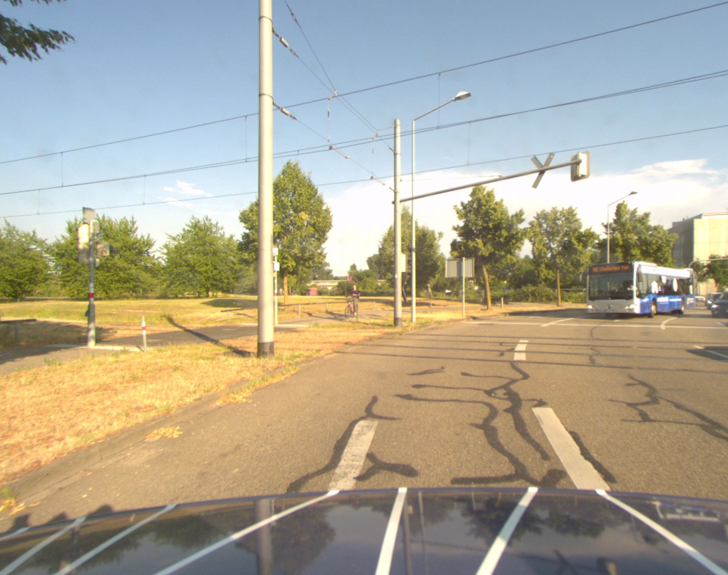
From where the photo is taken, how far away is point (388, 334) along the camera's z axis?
47.2ft

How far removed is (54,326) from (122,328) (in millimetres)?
4222

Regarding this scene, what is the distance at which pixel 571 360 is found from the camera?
8525mm

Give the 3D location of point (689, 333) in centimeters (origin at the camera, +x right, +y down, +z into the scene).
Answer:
(1208, 169, 1303)

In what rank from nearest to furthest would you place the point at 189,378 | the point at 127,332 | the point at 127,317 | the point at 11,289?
the point at 189,378 → the point at 127,332 → the point at 127,317 → the point at 11,289

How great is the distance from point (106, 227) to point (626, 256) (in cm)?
5563

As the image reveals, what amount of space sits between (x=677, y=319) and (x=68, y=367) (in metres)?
25.2

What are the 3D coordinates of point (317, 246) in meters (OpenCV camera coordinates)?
(-2.73, -2.57, 24.59)

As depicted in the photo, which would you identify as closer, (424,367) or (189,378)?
(189,378)

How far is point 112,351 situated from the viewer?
11417mm

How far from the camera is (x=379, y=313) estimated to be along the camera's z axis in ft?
84.4

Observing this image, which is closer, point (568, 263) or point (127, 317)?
point (127, 317)

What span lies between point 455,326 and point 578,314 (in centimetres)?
1281

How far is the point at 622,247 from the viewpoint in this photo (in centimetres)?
3664

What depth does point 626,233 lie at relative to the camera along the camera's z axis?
34817 mm

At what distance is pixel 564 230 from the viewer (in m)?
31.4

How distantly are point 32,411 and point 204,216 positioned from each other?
4721 centimetres

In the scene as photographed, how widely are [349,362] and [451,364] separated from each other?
2.38 metres

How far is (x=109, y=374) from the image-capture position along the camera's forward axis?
7.99m

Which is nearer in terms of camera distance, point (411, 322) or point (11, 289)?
point (411, 322)

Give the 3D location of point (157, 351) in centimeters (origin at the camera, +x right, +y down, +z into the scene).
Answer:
(-563, 178, 1134)

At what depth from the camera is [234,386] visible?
21.6 feet

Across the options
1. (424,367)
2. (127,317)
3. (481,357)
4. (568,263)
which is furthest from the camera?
(568,263)
